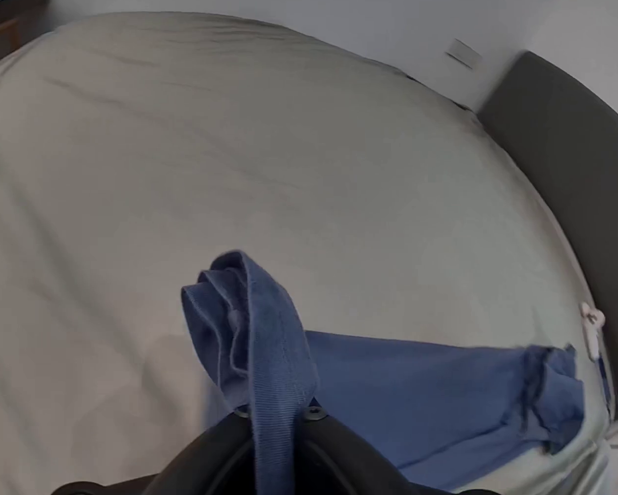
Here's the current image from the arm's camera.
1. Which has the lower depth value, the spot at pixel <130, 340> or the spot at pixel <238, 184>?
spot at pixel <130, 340>
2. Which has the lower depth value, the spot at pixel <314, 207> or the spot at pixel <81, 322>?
spot at pixel <81, 322>
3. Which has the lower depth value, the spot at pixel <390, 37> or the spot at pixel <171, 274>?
spot at pixel <171, 274>
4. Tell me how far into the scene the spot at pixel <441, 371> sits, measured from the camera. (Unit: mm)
249
